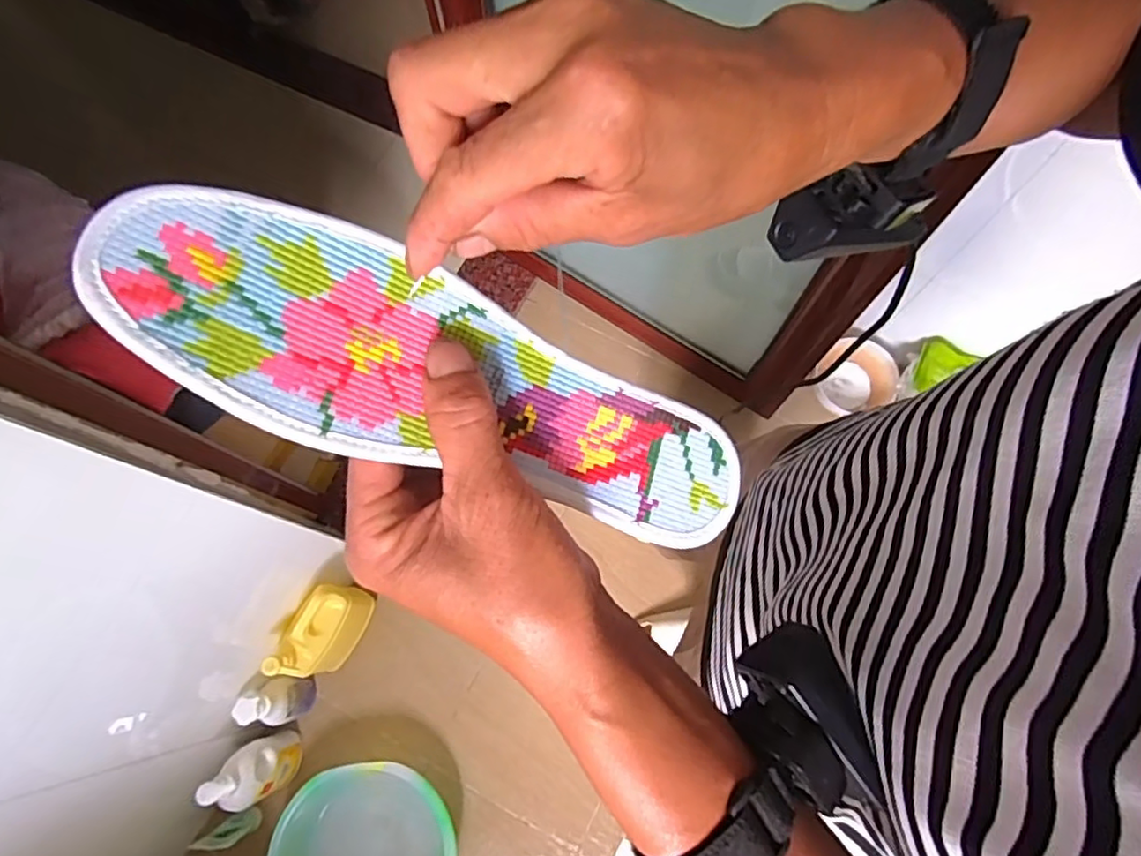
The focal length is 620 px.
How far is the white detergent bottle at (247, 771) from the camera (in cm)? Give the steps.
Endpoints: (196, 803), (302, 746)
Real size ≈ 19.4 cm
Size in the image = √((302 − 196)² + (803 − 746)²) = 120 px
Depth = focal length × real size ÷ size in the image = 620 × 19.4 ÷ 120 = 100.2 cm
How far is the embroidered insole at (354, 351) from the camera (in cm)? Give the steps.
Endpoints: (74, 249), (740, 474)
Real size ≈ 24.2 cm
Size in the image = √((740 − 74)² + (474 − 249)²) = 703 px
Depth = focal length × real size ÷ size in the image = 620 × 24.2 ÷ 703 = 21.3 cm
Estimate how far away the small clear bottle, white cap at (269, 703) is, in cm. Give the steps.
Endpoints: (236, 699), (315, 701)
Real size ≈ 13.3 cm
Size in the image = √((315 − 236)² + (701 − 699)²) = 79 px
Depth = focal length × real size ÷ size in the image = 620 × 13.3 ÷ 79 = 104.4 cm
